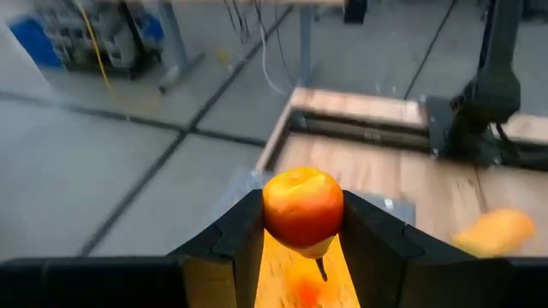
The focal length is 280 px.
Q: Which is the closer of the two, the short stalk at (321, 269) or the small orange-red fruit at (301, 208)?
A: The small orange-red fruit is nearer the lens.
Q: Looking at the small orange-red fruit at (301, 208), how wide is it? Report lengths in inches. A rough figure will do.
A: 1 inch wide.
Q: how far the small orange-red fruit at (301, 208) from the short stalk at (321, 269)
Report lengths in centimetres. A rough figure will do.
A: About 18 centimetres, straight-line.
